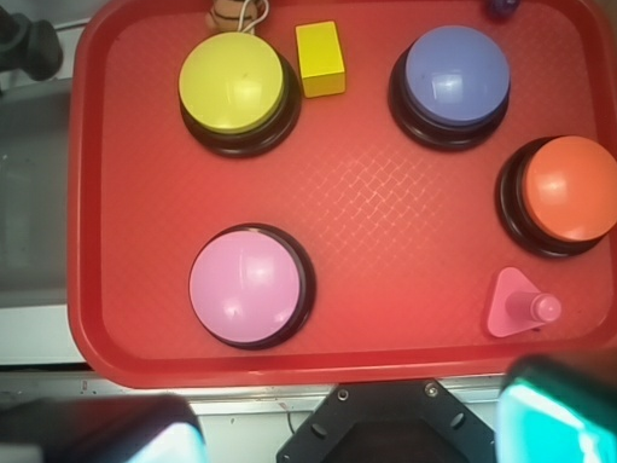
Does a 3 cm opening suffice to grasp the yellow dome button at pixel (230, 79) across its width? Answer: nope
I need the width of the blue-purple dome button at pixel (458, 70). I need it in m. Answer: About 0.071 m, judging by the image.
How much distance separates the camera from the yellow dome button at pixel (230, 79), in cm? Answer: The camera is 24.7 cm from the yellow dome button at pixel (230, 79).
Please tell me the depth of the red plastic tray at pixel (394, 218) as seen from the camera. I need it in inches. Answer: It's roughly 11.2 in from the lens.
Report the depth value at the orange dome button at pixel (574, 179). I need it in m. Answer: 0.248 m, roughly.
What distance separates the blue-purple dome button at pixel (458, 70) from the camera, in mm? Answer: 255 mm or so.
